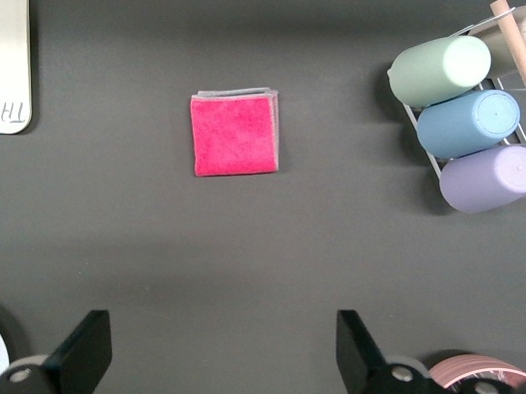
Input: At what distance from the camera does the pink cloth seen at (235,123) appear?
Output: 55.3 centimetres
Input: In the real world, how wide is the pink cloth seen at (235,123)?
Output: 12.2 centimetres
